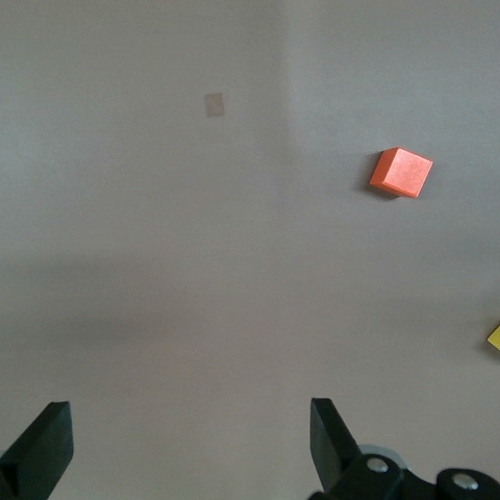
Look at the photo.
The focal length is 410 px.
Prompt: How wide must the gripper open to fit around the orange cube @ (401, 171)? Round it. Answer in a sentence.
Response: I'd say 6 centimetres.

